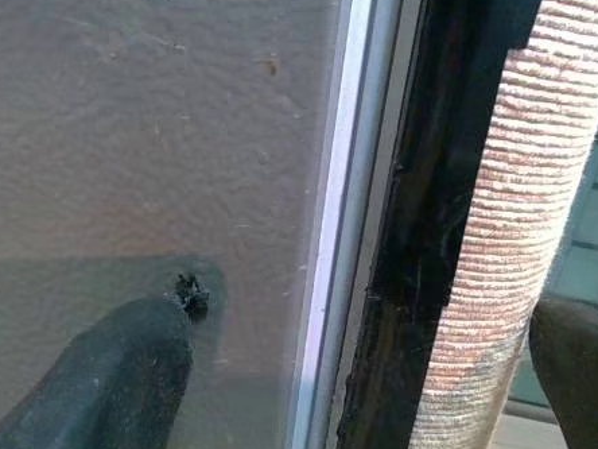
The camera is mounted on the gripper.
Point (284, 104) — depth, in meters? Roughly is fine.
About 0.09 m.

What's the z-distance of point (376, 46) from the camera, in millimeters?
Roughly 81 mm from the viewpoint.

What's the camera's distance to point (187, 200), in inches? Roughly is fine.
4 in or so.

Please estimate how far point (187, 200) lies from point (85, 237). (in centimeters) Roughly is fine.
Somewhere around 2 cm.

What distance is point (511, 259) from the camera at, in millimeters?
88 mm, roughly.

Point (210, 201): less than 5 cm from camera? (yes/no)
no

